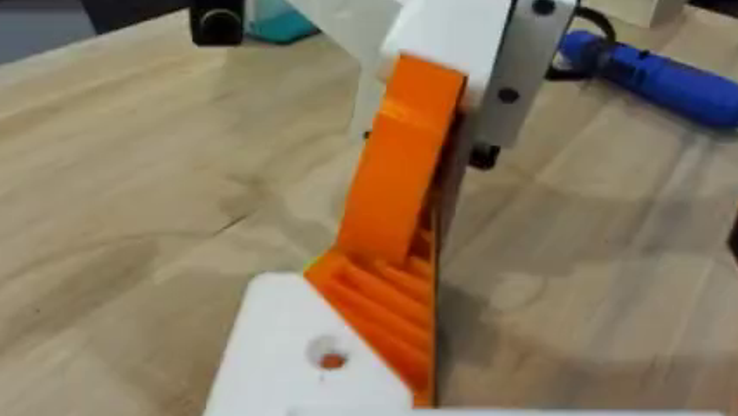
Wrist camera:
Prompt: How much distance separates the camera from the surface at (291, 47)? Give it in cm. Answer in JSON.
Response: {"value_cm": 65.3}

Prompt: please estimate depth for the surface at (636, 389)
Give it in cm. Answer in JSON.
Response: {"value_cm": 33.5}

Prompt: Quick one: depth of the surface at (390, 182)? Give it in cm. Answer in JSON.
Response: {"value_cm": 13.6}

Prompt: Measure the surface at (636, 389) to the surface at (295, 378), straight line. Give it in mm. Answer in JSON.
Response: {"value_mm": 287}

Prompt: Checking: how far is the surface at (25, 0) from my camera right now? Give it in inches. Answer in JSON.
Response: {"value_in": 48.0}

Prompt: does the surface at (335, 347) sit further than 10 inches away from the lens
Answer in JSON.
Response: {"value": false}

